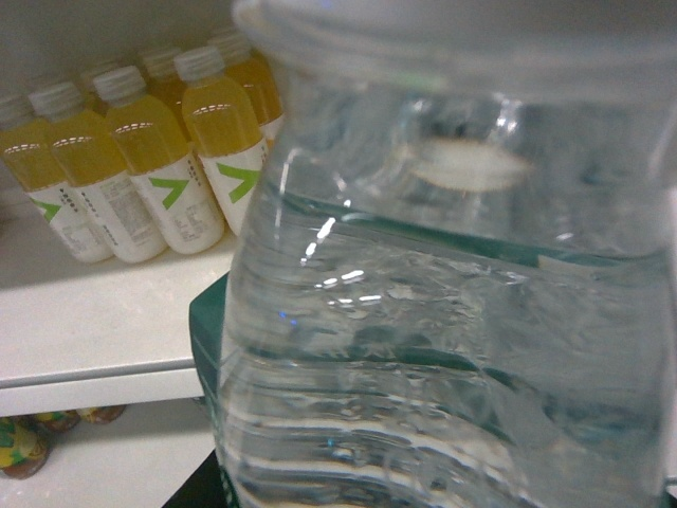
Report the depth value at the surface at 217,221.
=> About 44.4 cm.
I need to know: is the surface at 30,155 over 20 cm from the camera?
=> Yes.
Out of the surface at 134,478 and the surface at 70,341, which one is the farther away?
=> The surface at 134,478.
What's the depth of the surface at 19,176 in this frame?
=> About 41.7 cm.
